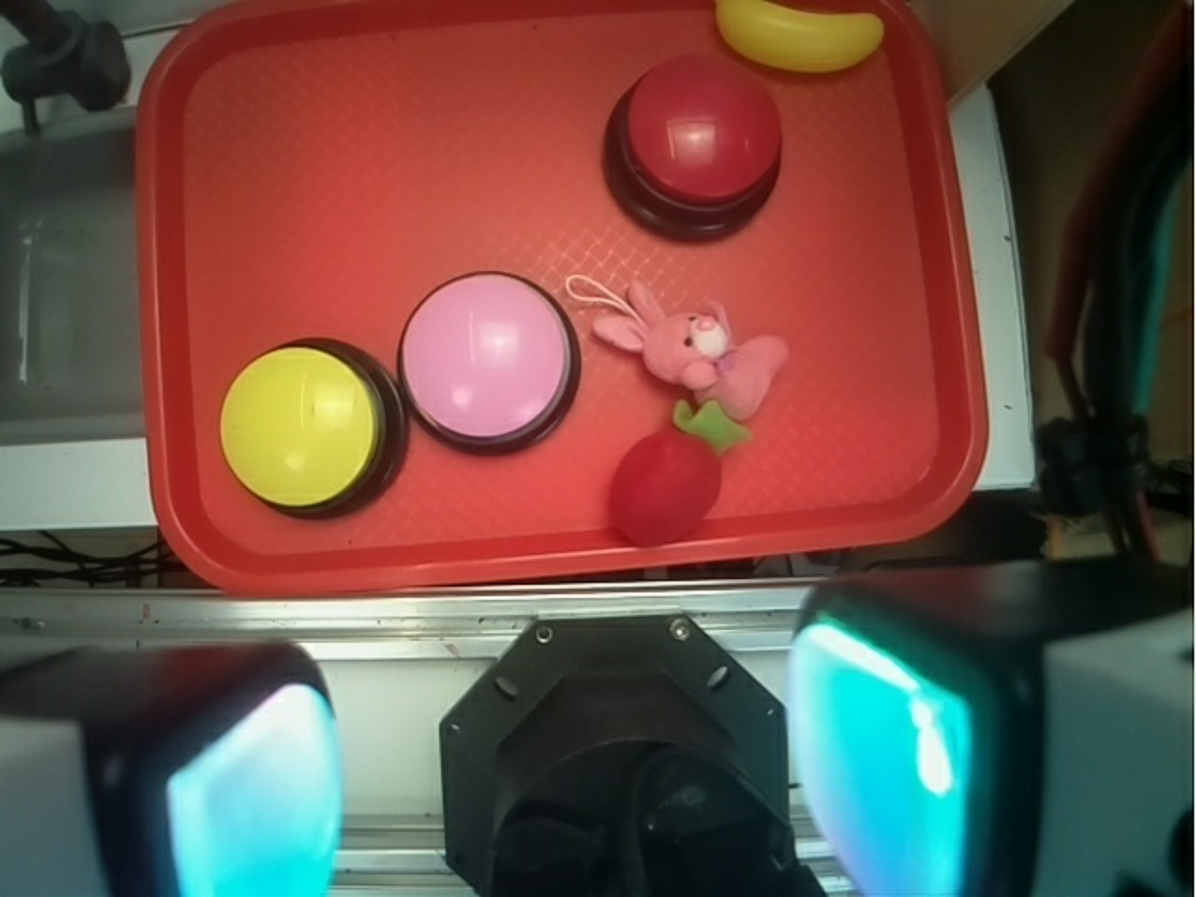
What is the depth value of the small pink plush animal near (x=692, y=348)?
The small pink plush animal near (x=692, y=348) sits 27.2 cm from the camera.
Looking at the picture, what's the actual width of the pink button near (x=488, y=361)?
The width of the pink button near (x=488, y=361) is 7.8 cm.
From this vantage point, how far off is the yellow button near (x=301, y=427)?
The photo places the yellow button near (x=301, y=427) at a depth of 26.7 cm.
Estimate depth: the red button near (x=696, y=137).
Looking through the camera, the red button near (x=696, y=137) is about 26.8 cm away.
